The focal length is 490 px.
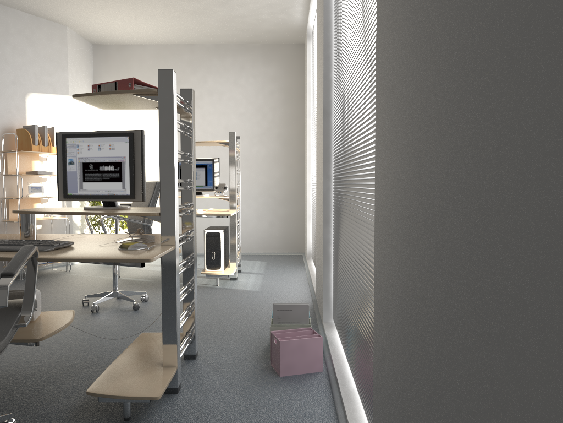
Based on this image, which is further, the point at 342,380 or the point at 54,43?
the point at 54,43

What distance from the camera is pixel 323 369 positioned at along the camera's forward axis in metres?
2.70

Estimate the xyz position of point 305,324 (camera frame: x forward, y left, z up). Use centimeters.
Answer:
(289, -14, -67)

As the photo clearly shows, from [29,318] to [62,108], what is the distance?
4864 millimetres

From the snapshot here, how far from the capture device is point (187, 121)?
2.77 meters

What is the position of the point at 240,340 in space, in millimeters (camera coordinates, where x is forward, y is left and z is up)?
(3208, 269, -845)

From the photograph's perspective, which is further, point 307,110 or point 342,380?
point 307,110

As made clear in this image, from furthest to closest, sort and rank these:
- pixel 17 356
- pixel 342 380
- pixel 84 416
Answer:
pixel 17 356
pixel 342 380
pixel 84 416

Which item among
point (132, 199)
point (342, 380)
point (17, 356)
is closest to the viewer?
point (342, 380)

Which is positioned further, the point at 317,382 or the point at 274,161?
the point at 274,161

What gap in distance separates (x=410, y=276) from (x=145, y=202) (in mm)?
3429

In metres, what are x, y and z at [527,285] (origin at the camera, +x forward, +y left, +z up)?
(0.51, -0.26, -0.08)

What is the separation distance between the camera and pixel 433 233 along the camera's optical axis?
2.73 ft

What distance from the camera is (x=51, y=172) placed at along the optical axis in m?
5.54

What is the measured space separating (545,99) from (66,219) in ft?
21.1

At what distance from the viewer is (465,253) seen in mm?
681

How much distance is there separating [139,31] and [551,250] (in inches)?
261

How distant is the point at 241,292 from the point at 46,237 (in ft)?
7.31

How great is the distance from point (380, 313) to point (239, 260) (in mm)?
4406

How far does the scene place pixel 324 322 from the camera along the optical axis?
3427 mm

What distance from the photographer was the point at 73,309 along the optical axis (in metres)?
4.01

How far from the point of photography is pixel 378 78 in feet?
4.36

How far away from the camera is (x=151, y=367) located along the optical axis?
2.37m
